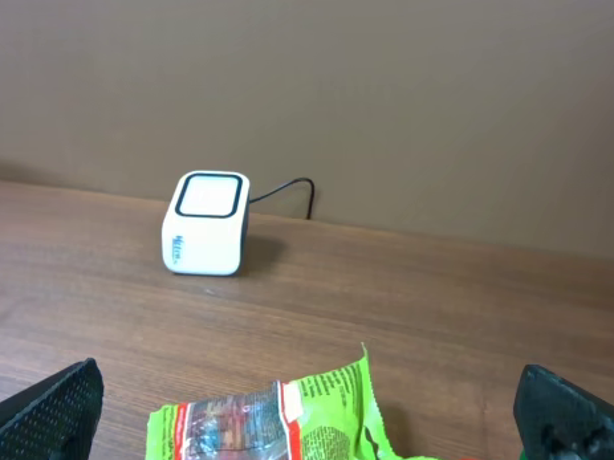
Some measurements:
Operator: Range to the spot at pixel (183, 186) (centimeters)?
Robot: 52.9 cm.
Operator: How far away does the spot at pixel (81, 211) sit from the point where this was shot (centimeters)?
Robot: 64.3 cm.
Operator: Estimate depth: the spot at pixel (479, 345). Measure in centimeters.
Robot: 40.4 cm.
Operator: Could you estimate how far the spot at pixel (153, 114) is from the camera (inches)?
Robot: 25.2 in.
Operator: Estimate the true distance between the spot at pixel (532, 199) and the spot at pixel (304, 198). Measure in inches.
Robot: 12.4 in.
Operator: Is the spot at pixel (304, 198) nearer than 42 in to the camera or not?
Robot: Yep.
